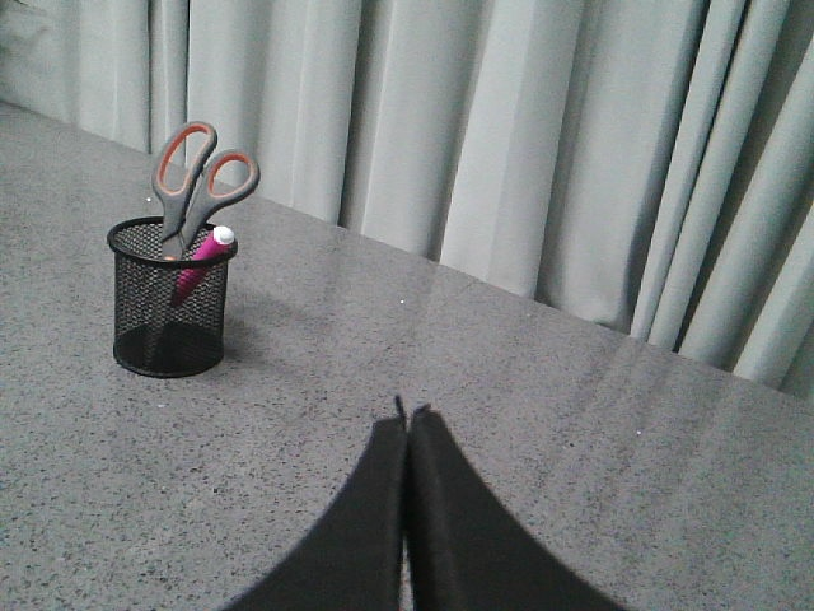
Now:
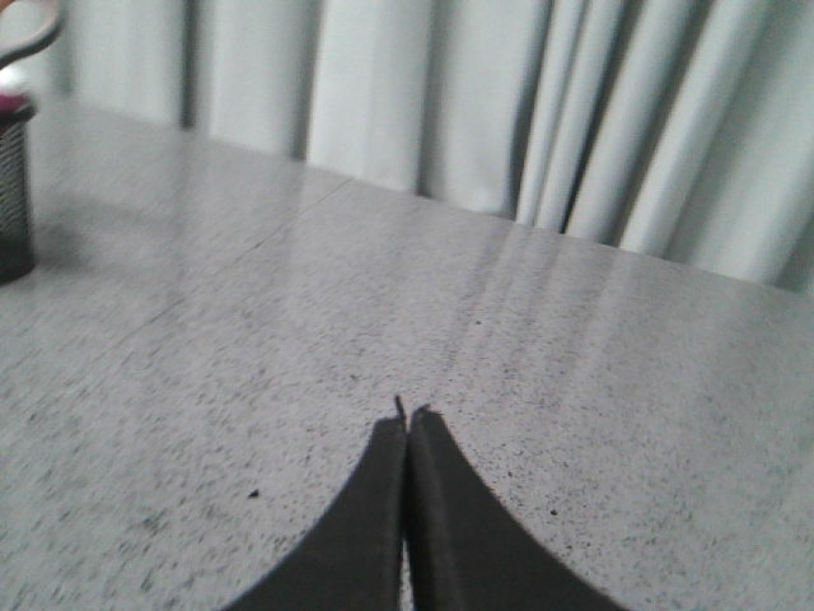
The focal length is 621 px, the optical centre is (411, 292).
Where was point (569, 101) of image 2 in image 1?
[688, 230]
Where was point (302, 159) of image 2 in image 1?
[434, 260]
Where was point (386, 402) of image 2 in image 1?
hidden
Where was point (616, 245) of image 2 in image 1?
[729, 369]
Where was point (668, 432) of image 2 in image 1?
[734, 582]
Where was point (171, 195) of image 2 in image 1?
[325, 292]
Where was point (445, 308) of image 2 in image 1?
[543, 426]
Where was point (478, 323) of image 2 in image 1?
[572, 446]
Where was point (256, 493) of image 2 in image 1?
hidden
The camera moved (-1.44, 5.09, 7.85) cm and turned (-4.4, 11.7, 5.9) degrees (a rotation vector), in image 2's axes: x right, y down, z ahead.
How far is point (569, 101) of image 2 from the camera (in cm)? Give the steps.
Match in image 1: (688, 230)
Lens distortion: small
Corrected for the turn = (688, 230) rotated by (4.4, -11.7, -5.9) degrees = (540, 166)
Parallax in y = 166 - 101 = 65 px
Pixels from centre = 166 - 292 = -126 px
Depth = (focal length · move down - pixels from centre · move ahead) / parallax = (621 · 5.09 - (-126) · 7.85) / 65 = (3160.89 - (-989.1)) / 65 = 4149.99 / 65 = 63.8 cm
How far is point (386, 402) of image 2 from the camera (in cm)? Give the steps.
Match in image 1: hidden, so can't triangulate
Estimated depth ≈ 33.2 cm
